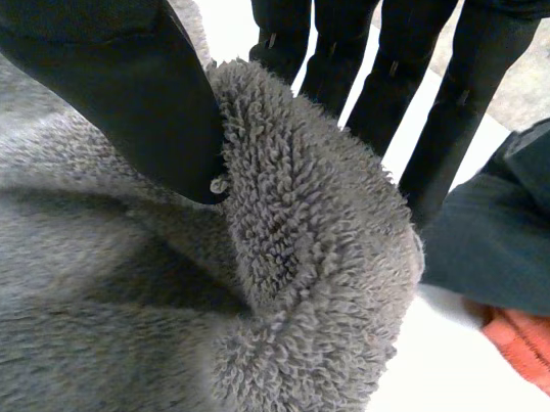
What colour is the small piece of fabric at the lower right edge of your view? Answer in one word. Orange
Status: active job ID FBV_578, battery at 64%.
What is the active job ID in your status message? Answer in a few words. The job ID is FBV_578.
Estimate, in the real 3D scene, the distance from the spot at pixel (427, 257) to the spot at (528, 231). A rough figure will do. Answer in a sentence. The direct distance between the spot at pixel (427, 257) and the spot at (528, 231) works out to 59 mm.
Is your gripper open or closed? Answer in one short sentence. It is partly closed, with fabric between its thumb and fingers.
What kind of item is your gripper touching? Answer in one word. Towel
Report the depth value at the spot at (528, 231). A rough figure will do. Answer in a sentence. From the lens, the spot at (528, 231) is about 228 mm away.
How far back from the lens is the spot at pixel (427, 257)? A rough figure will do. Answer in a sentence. The z-distance from the camera to the spot at pixel (427, 257) is 237 mm.
